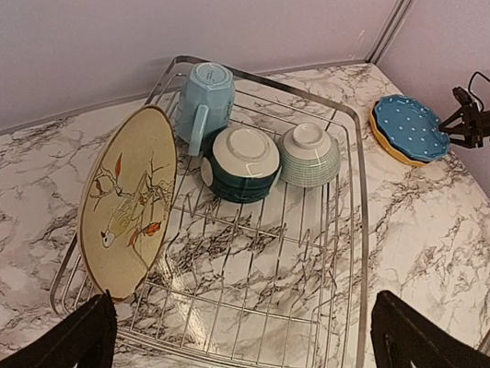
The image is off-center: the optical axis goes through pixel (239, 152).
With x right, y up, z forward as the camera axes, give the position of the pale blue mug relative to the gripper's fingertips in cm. (-4.5, 12.1, 31.1)
